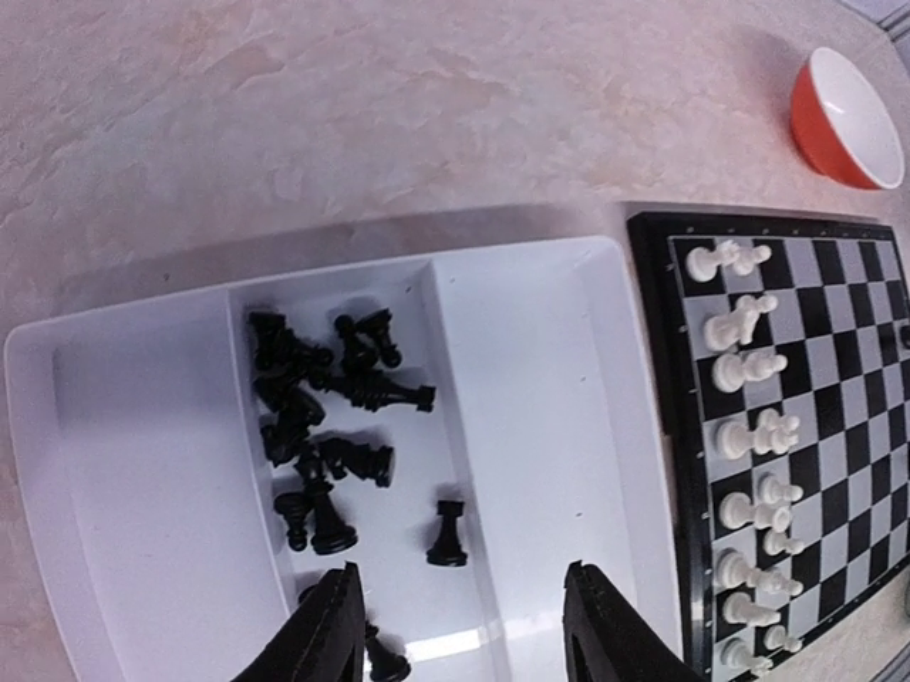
### how far forward must the claw go to be level with the white tray seen at (541, 426)
I need it in metres.
0.121m more.

### lateral offset of the white tray seen at (541, 426) from the gripper fingers? I need it in metres.
From here, 0.038m to the right.

